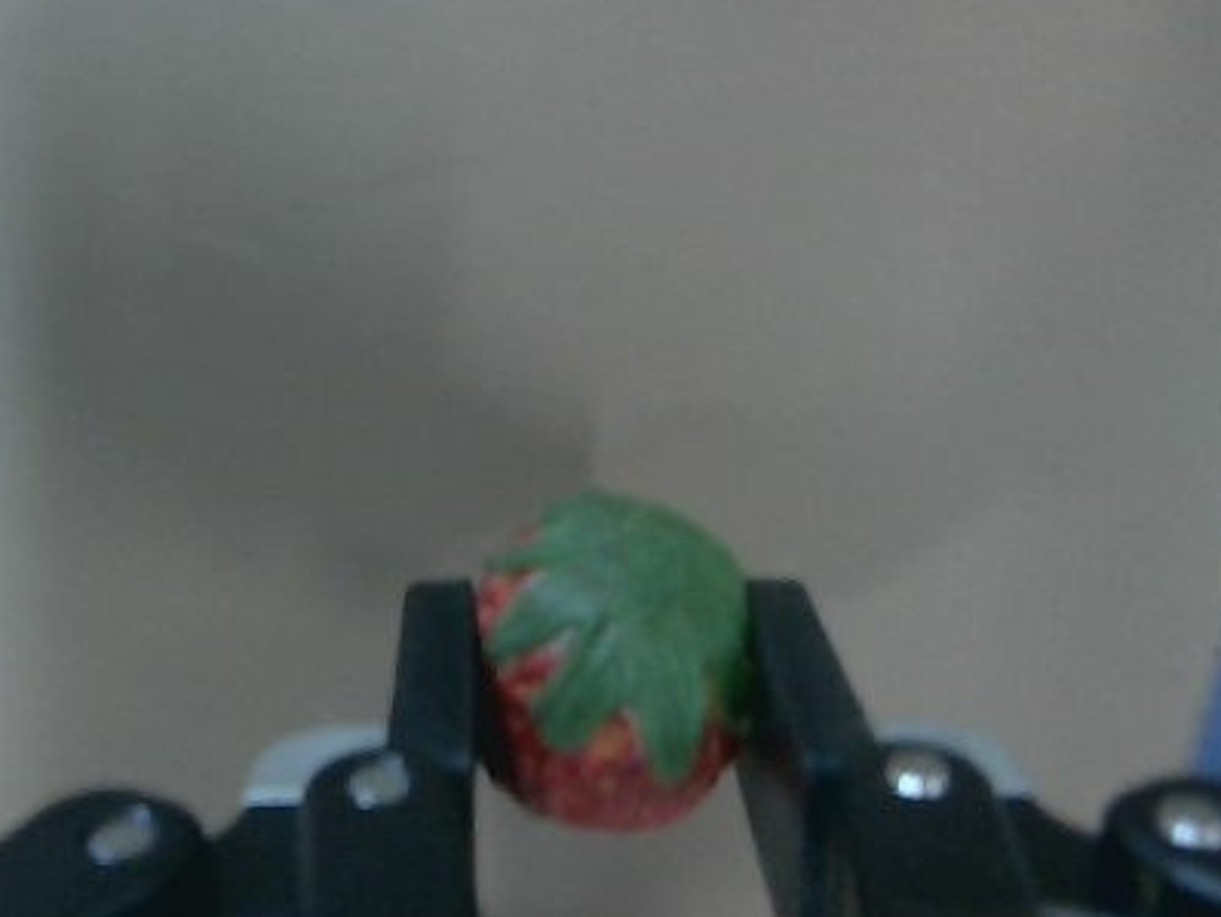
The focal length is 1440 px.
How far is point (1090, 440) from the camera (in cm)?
15.6
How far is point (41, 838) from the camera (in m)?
0.105
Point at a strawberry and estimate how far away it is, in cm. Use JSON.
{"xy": [615, 608], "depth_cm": 14.0}
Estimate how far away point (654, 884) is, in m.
0.177
